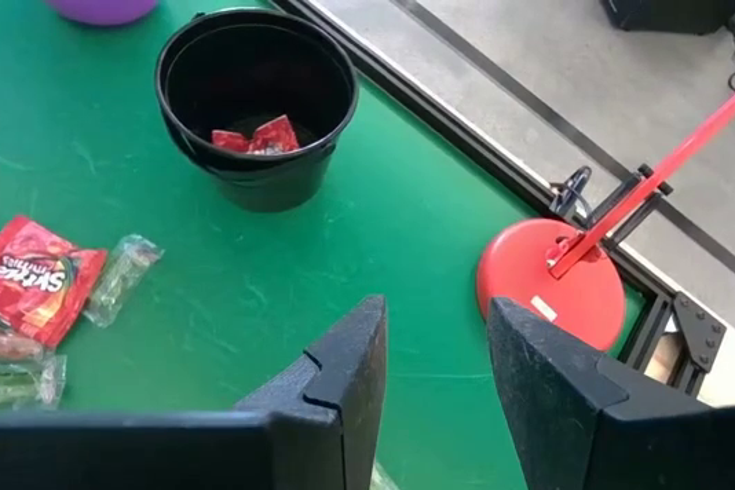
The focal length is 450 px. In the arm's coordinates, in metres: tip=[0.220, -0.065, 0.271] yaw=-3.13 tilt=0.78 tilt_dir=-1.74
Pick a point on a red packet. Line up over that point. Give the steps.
Red packet: at (33, 274)
Going straight down, the gripper lands at: (357, 400)
Error right in the picture ~ -0.252 m
Error up in the picture ~ 0.085 m
Picture right, in the arm's axes = (cos(yaw), sin(yaw)) = (cos(-3.13), sin(-3.13)) = (-1.000, -0.012)
Picture up, in the arm's axes = (-sin(yaw), cos(yaw)) = (0.012, -1.000)
Move = error right * picture right + error up * picture up = -0.252 * (-1.000, -0.012) + 0.085 * (0.012, -1.000) = (0.253, -0.082) m
Goal = tip + move = (0.220, -0.065) + (0.253, -0.082) = (0.473, -0.147) m
Length of the move = sqrt(0.253**2 + (-0.082)**2) = 0.266 m
Lined up before moving (within 0.02 m)? 0.266 >= 0.02, so no
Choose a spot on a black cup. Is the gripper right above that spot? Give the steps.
Black cup: at (253, 68)
Going straight down, the gripper lands at: (357, 400)
Error right in the picture ~ -0.112 m
Error up in the picture ~ 0.279 m
Picture right, in the arm's axes = (cos(yaw), sin(yaw)) = (cos(-3.13), sin(-3.13)) = (-1.000, -0.012)
Picture up, in the arm's axes = (-sin(yaw), cos(yaw)) = (0.012, -1.000)
Move = error right * picture right + error up * picture up = -0.112 * (-1.000, -0.012) + 0.279 * (0.012, -1.000) = (0.115, -0.278) m
Goal = tip + move = (0.220, -0.065) + (0.115, -0.278) = (0.335, -0.343) m
Length of the move = sqrt(0.115**2 + (-0.278)**2) = 0.301 m
Lined up (within 0.02 m)? 0.301 >= 0.02, so no
